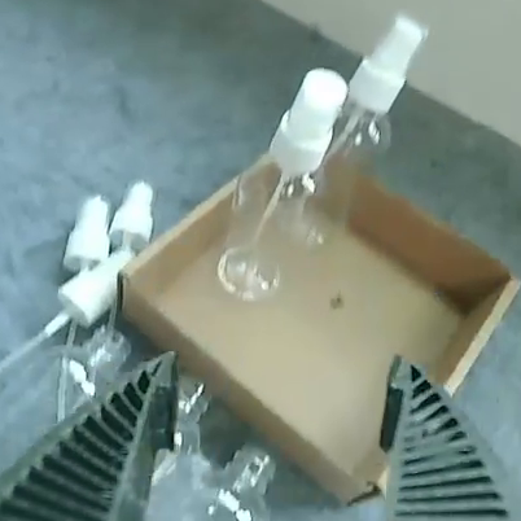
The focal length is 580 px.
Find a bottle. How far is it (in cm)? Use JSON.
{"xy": [279, 185], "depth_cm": 25.9}
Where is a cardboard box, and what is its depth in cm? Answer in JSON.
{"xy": [296, 360], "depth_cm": 30.7}
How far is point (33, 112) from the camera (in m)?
0.38
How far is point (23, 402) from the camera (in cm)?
27.1
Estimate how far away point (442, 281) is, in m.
0.35
